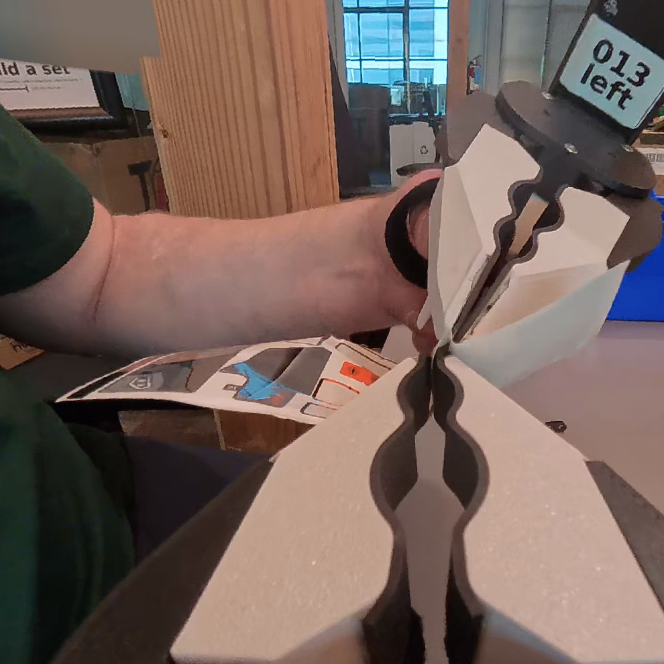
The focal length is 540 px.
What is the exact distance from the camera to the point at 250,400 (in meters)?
0.257

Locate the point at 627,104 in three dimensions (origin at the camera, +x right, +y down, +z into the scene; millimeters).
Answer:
(124, -92, 220)

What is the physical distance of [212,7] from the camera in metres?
0.648

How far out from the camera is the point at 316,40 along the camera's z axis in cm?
72.3

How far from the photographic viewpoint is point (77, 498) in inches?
11.39

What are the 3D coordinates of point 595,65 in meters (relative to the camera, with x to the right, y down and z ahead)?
(0.108, -0.104, 0.219)

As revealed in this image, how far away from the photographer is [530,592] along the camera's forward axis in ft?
0.208

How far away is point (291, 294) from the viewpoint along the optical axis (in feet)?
1.168

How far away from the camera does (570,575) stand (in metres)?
0.065

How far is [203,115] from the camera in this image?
2.273ft

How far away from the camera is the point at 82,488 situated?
296 millimetres
